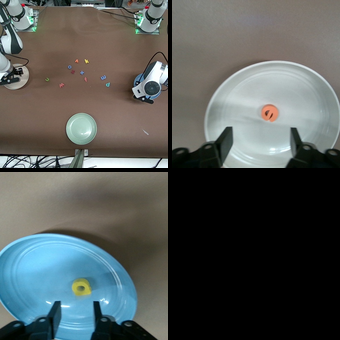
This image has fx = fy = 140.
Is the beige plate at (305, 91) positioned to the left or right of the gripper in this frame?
Right
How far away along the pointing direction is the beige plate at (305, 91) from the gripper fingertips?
Around 4.5cm
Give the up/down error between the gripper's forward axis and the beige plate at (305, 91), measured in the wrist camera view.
Up 4.5cm
